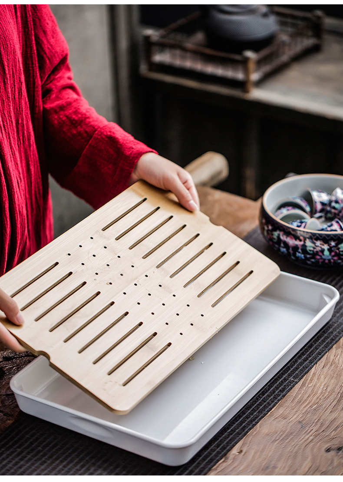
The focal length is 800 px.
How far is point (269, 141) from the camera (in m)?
2.096
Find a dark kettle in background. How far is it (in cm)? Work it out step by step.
Position in the image: (239, 27)
Endpoints: (205, 25), (278, 28)
Apparent span = √((278 − 205)² + (28 − 25)²) = 73 px
Real span ≈ 18.9 cm
Distance from the camera = focal length × real span ÷ apparent span = 800 × 18.9 ÷ 73 = 207.1 cm
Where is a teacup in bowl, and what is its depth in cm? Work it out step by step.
Position in the image: (294, 203)
Endpoints: (277, 202), (309, 206)
Apparent span = √((309 − 277)² + (206 − 202)²) = 32 px
Real span ≈ 4.8 cm
Distance from the camera = focal length × real span ÷ apparent span = 800 × 4.8 ÷ 32 = 120.0 cm
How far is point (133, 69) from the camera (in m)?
2.190
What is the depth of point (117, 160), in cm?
111.9
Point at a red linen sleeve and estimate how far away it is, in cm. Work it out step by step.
Position in the image: (78, 127)
Endpoints: (35, 7), (109, 199)
Apparent span = √((109 − 35)² + (199 − 7)²) = 206 px
Real span ≈ 29.4 cm
Distance from the camera = focal length × real span ÷ apparent span = 800 × 29.4 ÷ 206 = 114.2 cm
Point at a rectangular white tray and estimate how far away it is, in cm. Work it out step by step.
Position in the image: (191, 381)
Endpoints: (27, 412), (338, 297)
Apparent span = √((338 − 27)² + (412 − 297)²) = 332 px
Real span ≈ 38.7 cm
Distance from the camera = focal length × real span ÷ apparent span = 800 × 38.7 ÷ 332 = 93.3 cm
